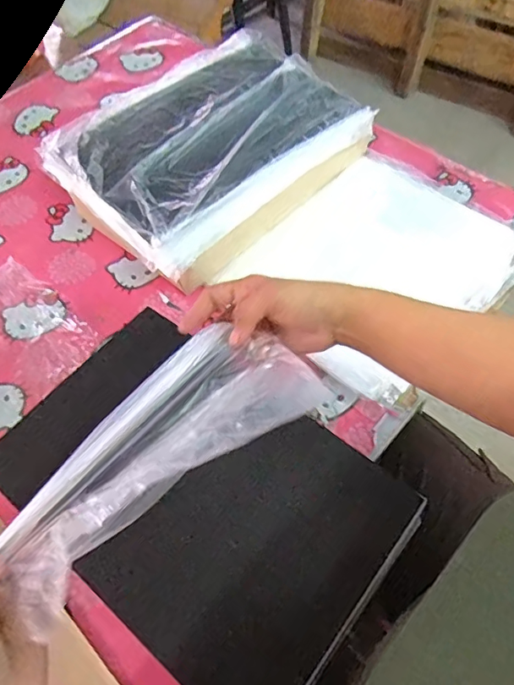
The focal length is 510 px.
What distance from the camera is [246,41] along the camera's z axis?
781 millimetres

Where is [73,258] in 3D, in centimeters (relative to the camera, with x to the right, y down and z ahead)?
(-26.2, -12.0, 72.8)

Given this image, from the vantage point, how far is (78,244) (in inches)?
29.28

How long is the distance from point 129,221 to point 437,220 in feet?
1.442

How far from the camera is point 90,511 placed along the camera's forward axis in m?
0.363

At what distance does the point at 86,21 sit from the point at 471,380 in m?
1.707

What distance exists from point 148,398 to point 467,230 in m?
0.537

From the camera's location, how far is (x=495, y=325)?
39.5 cm

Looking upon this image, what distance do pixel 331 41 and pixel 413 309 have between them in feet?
6.665

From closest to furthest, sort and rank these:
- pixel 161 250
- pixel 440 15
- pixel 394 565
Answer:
pixel 394 565 → pixel 161 250 → pixel 440 15

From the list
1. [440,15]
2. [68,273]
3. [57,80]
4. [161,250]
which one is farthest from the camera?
[440,15]

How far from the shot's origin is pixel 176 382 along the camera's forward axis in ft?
1.428

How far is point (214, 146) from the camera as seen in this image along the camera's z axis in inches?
27.42

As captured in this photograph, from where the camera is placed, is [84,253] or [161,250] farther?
[84,253]

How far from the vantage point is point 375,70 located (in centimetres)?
207.1

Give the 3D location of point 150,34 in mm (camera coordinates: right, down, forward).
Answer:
(-207, -600, 993)

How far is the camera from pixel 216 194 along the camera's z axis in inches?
25.33

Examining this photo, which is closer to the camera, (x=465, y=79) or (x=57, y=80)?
(x=57, y=80)

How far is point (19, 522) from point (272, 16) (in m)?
2.379

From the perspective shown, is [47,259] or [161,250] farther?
[47,259]

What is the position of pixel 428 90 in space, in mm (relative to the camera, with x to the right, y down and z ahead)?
(674, -994, 2007)

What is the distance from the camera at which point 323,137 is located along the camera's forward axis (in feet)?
2.316

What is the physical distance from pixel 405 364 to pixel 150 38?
885 millimetres
